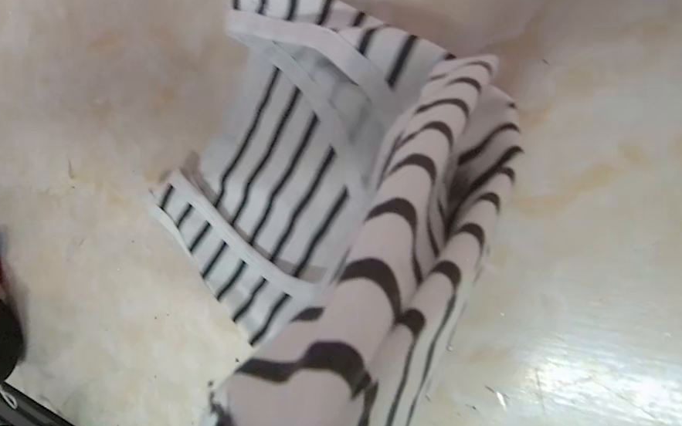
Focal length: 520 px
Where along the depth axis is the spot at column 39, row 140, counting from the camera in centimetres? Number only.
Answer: 47.3
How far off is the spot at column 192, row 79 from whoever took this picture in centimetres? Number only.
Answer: 33.2
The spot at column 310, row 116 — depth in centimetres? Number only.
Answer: 27.9
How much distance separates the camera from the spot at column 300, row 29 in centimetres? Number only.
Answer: 26.7
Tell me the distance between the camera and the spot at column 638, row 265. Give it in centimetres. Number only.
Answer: 21.6
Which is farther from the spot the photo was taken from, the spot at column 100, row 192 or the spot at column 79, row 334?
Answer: spot at column 79, row 334
